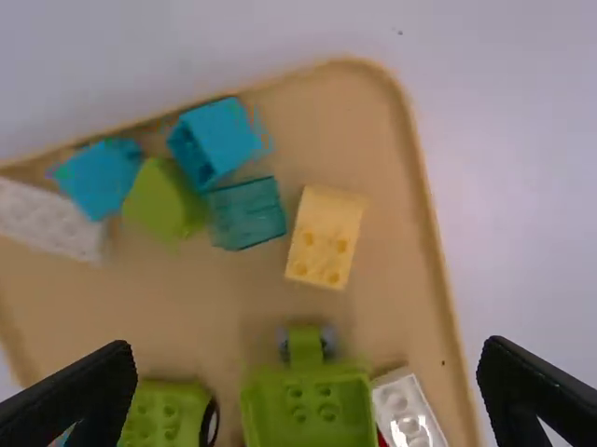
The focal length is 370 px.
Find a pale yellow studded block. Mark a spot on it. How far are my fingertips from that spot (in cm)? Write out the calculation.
Where the fingertips would meet: pixel (308, 359), depth ≈ 9.5 cm
Pale yellow studded block: pixel (330, 213), depth ≈ 18.4 cm
Forward = object depth - fingertip depth = 18.4 - 9.5 = 8.9 cm
Right of the fingertips ≈ 1.2 cm
Down from the fingertips ≈ -4.1 cm
Total distance = √(forward² + right² + down²) = √(8.9² + 1.2² + (-4.1)²) = 9.9 cm
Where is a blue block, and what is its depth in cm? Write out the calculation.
Position in the image: (247, 213)
Opposite edges: (212, 223), (280, 206)
Apparent span = √((280 - 212)² + (223 - 206)²) = 70 px
True span ≈ 3.7 cm
Distance = focal length · true span / apparent span = 370 · 3.7 / 70 = 19.6 cm
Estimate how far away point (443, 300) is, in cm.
20.6
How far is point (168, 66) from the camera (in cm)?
19.5
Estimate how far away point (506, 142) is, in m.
0.189
